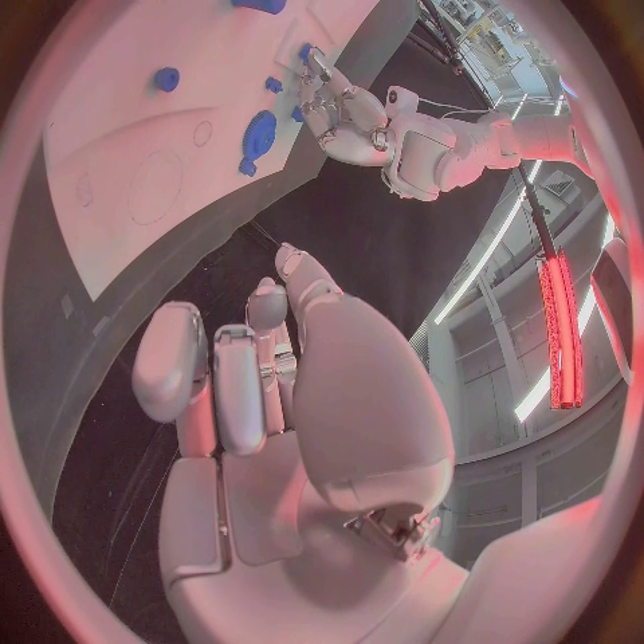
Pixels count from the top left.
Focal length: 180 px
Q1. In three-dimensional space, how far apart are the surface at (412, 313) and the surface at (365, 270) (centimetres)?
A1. Approx. 50.0 cm.

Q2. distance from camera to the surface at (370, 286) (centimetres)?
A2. Approx. 112.8 cm.

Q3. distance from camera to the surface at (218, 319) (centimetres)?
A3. Approx. 70.9 cm.

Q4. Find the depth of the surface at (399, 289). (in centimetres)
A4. Approx. 113.8 cm.

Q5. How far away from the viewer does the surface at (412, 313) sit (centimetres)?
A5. Approx. 124.5 cm.

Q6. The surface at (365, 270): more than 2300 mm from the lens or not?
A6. No.

